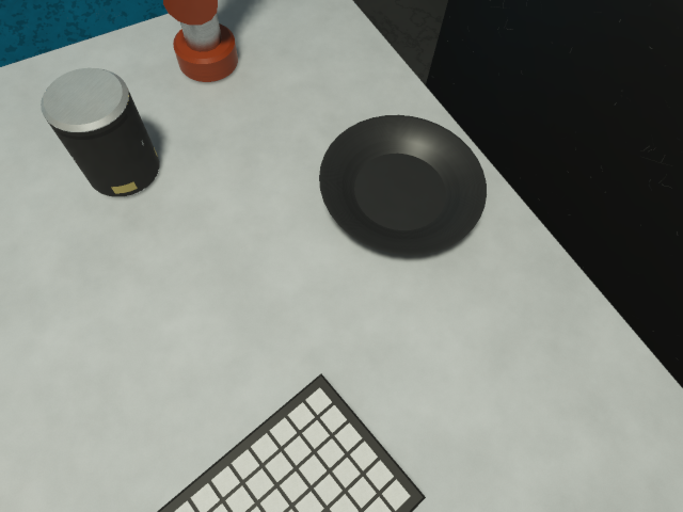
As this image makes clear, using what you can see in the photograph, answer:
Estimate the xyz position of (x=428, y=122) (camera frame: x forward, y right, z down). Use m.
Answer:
(0.561, 0.097, -0.149)

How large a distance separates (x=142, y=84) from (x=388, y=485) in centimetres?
50.9

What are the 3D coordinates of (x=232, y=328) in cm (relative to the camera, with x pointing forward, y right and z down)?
(46.9, -10.2, 6.7)

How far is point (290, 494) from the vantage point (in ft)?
1.294

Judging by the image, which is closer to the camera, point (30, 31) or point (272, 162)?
point (272, 162)

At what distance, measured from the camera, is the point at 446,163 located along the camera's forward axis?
55.4 centimetres

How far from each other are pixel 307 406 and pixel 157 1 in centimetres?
74.0

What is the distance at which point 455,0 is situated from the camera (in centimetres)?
91.1

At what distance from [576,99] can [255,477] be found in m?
0.701

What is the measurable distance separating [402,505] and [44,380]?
1.056ft

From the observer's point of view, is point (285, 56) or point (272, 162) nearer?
point (272, 162)

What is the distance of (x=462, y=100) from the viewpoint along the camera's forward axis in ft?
3.349

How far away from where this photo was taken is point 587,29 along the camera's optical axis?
702mm

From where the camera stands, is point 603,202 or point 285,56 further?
point 603,202

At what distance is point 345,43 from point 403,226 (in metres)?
0.276

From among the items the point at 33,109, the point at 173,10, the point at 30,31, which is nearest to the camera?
the point at 173,10

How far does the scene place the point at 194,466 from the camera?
415 millimetres

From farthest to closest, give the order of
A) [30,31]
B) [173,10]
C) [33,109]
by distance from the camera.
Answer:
[30,31], [33,109], [173,10]

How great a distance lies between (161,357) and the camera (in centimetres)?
45.3

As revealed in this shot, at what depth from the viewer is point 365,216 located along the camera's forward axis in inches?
20.66

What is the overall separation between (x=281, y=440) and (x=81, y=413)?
0.173 meters

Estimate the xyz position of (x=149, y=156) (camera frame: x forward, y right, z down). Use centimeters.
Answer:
(50.9, -19.3, -10.1)

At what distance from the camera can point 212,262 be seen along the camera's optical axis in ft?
1.632
